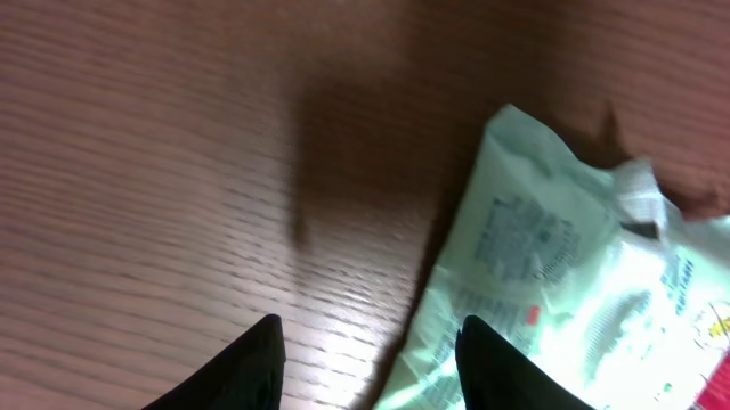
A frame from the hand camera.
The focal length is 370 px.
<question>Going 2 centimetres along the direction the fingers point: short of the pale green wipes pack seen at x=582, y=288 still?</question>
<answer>no</answer>
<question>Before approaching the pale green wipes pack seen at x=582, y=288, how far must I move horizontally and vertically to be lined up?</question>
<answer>5.8 centimetres right, then 1.0 centimetres up</answer>
